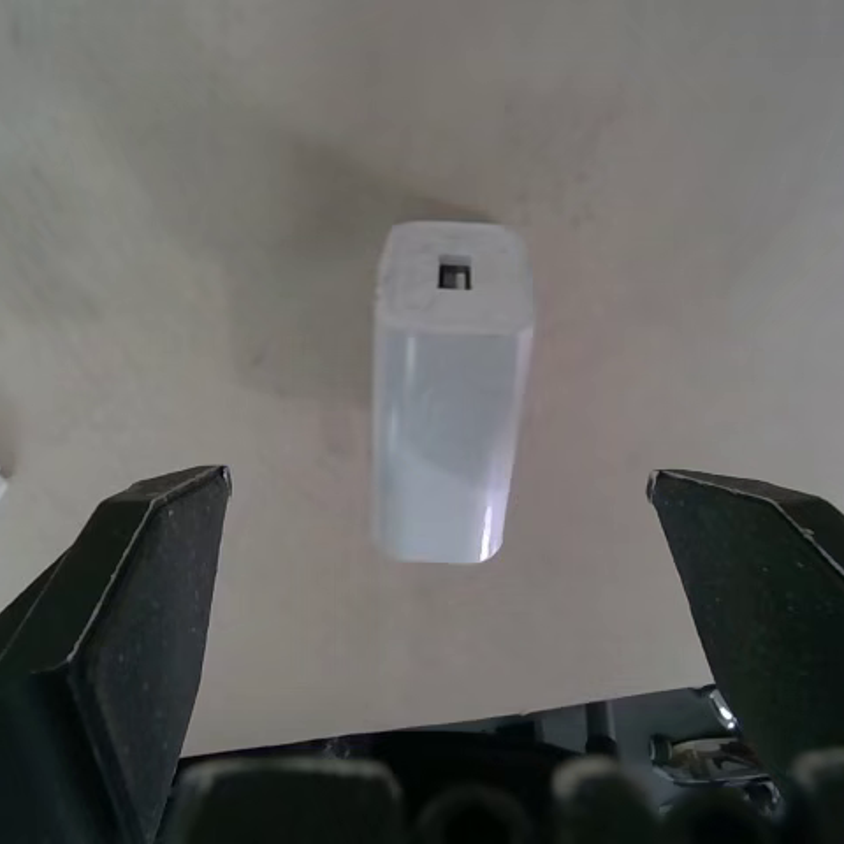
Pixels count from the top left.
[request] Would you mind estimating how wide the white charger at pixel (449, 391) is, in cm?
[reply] Around 2.2cm, I'd say.
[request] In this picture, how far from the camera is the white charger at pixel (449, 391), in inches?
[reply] About 3.8in.
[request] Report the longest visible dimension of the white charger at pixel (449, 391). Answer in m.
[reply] It comes to about 0.057m.
